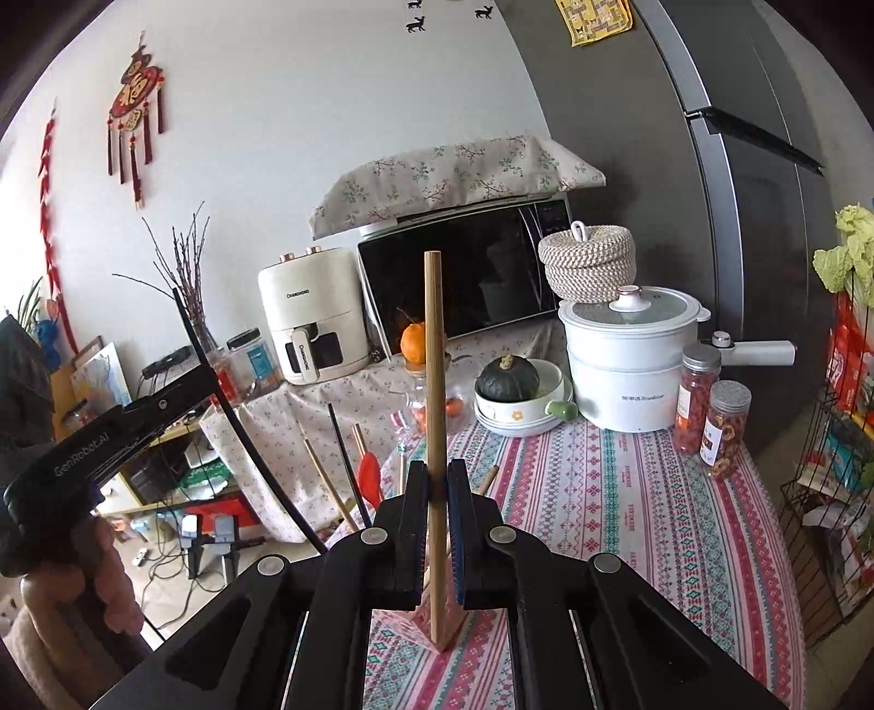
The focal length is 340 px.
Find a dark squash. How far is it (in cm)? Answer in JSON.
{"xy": [508, 378], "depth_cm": 52.6}
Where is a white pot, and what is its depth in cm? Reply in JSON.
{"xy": [626, 343], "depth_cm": 38.6}
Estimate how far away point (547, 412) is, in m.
0.50
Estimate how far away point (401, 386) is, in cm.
76.3
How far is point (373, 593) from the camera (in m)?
0.06
